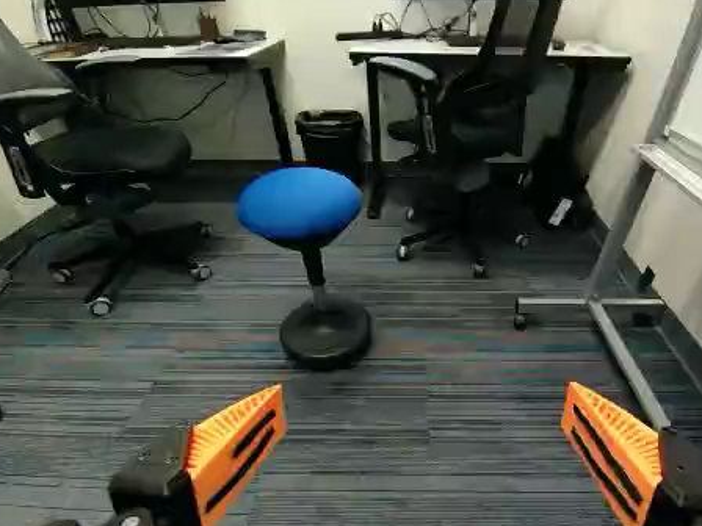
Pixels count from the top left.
- the blue stool at column 300, row 208 range from camera (m): 0.98
- the chair at column 527, row 28 range from camera (m): 1.21
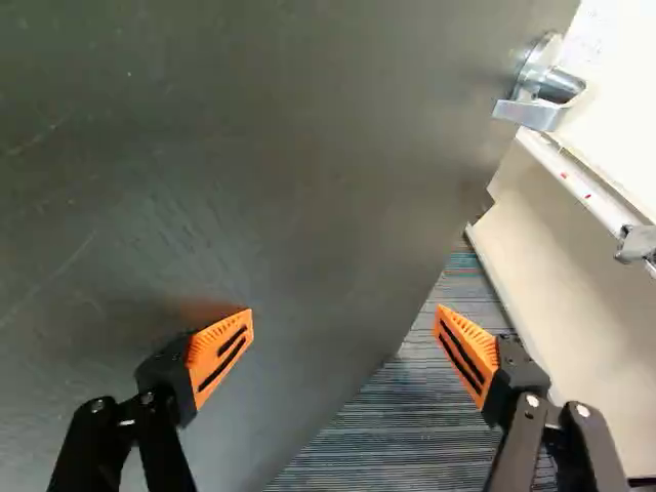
- the spot at pixel column 372, row 427 range from camera (m): 0.90
- the spot at pixel column 514, row 212 range from camera (m): 1.23
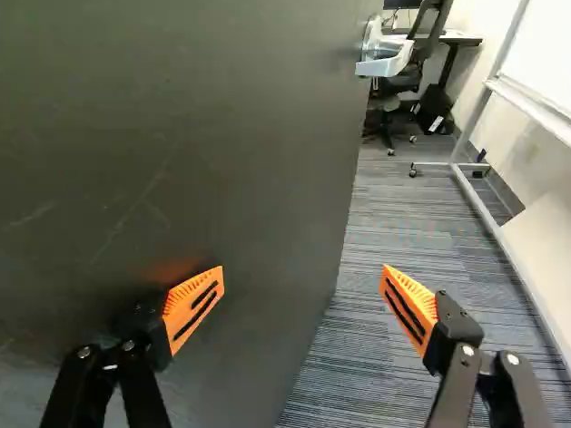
- the spot at pixel column 470, row 97 range from camera (m): 1.87
- the spot at pixel column 345, row 387 range from camera (m): 0.82
